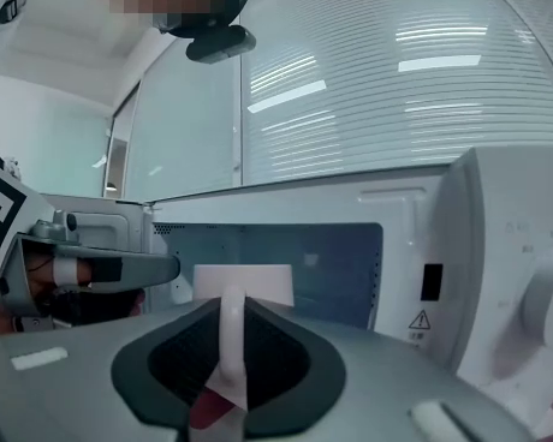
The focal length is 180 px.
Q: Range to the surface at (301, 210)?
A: About 15.0 centimeters.
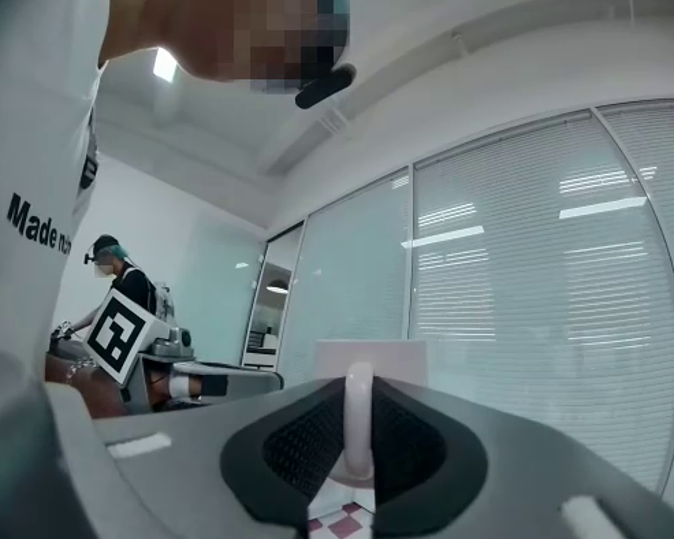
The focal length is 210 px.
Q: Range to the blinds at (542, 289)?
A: About 58.2 centimeters.
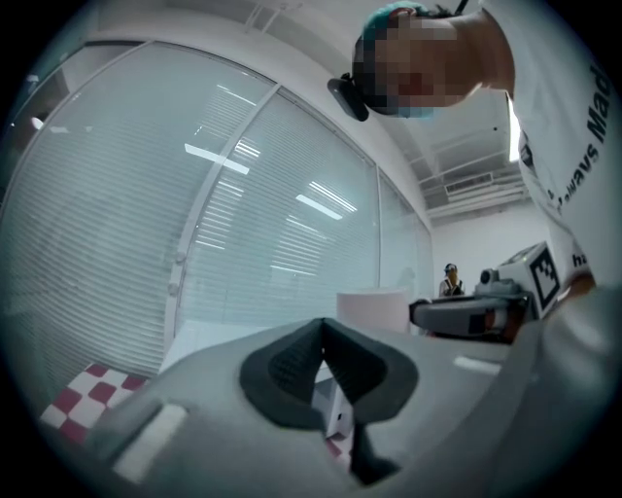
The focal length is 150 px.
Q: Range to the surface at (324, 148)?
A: About 94.6 centimeters.
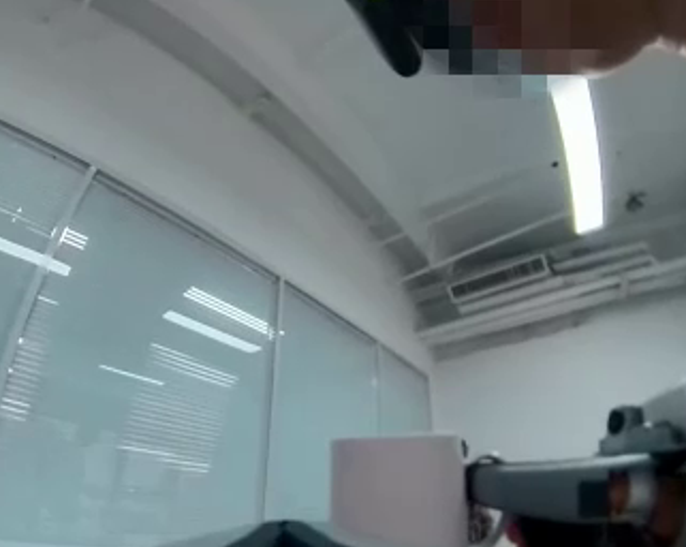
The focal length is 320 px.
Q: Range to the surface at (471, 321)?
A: About 363.6 centimeters.
